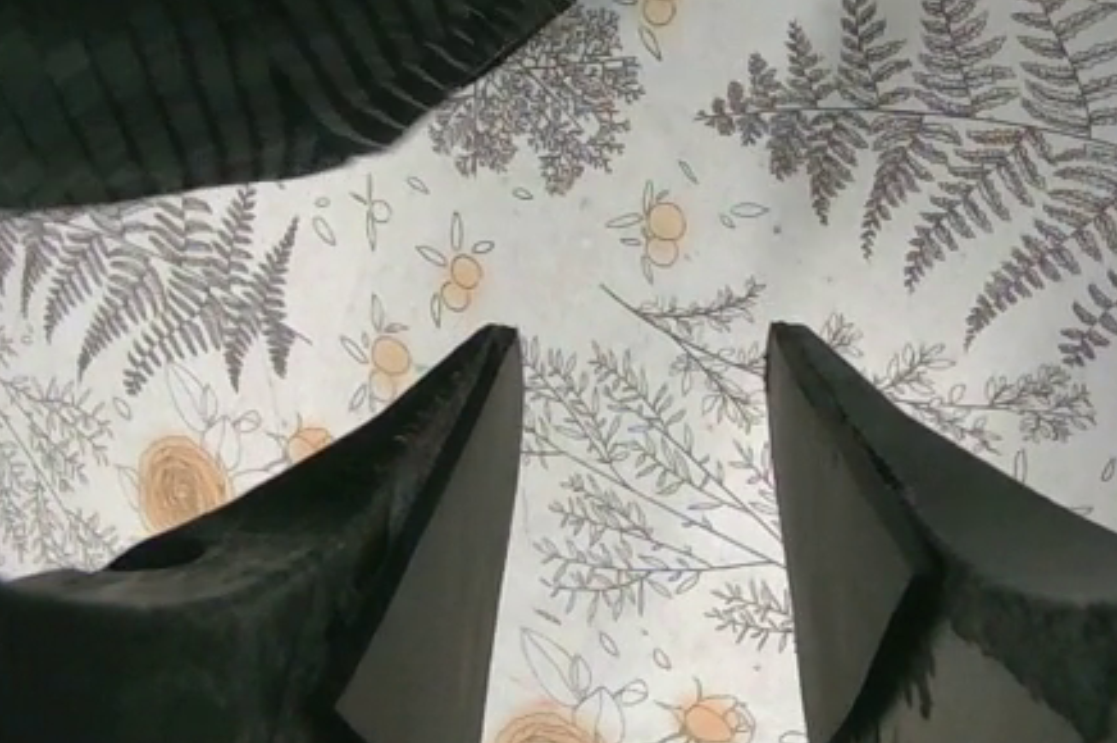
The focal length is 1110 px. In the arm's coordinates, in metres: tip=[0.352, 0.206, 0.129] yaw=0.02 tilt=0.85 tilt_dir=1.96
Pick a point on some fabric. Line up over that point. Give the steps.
Fabric: pixel (8, 388)
Going straight down, the gripper lands at: (849, 244)
Error right in the image: about -0.292 m
Error up in the image: about -0.062 m
Image right, in the arm's axes = (cos(yaw), sin(yaw)) = (cos(0.02), sin(0.02)) = (1.000, 0.020)
Image up, in the arm's axes = (-sin(yaw), cos(yaw)) = (-0.020, 1.000)
Move = error right * image right + error up * image up = -0.292 * (1.000, 0.020) + (-0.062) * (-0.020, 1.000) = (-0.291, -0.068) m
Goal = tip + move = (0.352, 0.206) + (-0.291, -0.068) = (0.061, 0.138) m
Distance to move = sqrt((-0.291)^2 + (-0.068)^2) = 0.299 m
Lined up already (within 0.02 m)? 0.299 >= 0.02, so no
